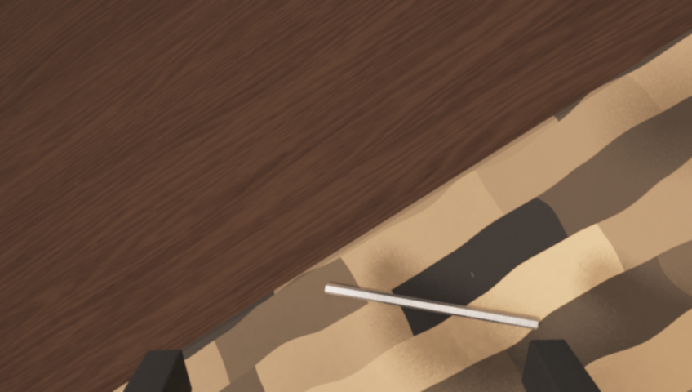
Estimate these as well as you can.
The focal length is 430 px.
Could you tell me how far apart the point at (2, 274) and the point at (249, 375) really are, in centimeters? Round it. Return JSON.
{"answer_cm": 153}
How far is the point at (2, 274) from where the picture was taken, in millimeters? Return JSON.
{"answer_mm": 1322}
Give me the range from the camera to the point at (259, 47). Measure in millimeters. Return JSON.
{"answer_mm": 1256}
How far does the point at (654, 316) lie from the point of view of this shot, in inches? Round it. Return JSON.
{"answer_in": 6}
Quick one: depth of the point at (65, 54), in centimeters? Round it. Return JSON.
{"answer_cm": 140}
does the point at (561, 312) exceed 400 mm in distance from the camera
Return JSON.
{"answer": false}
